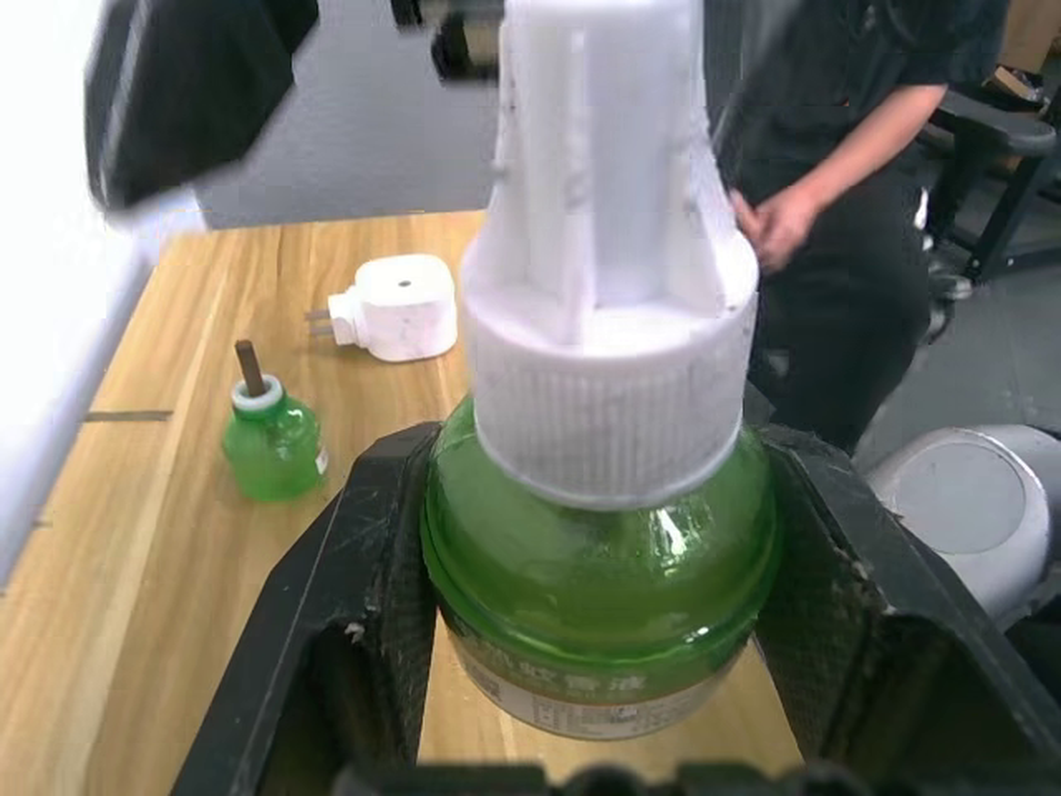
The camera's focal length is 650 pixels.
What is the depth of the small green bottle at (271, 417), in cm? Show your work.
Real span ≈ 3.5 cm
Opposite edges: (223, 438), (303, 404)
Apparent span = √((303 − 223)² + (438 − 404)²) = 87 px
Depth = focal length × real span ÷ apparent span = 650 × 3.5 ÷ 87 = 26.1 cm
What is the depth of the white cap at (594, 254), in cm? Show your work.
Real span ≈ 2.6 cm
Opposite edges: (466, 254), (753, 254)
Apparent span = 753 − 466 = 287 px
Depth = focal length × real span ÷ apparent span = 650 × 2.6 ÷ 287 = 5.9 cm
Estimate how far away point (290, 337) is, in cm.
38.1
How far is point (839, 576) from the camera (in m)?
0.063
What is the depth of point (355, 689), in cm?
6.0
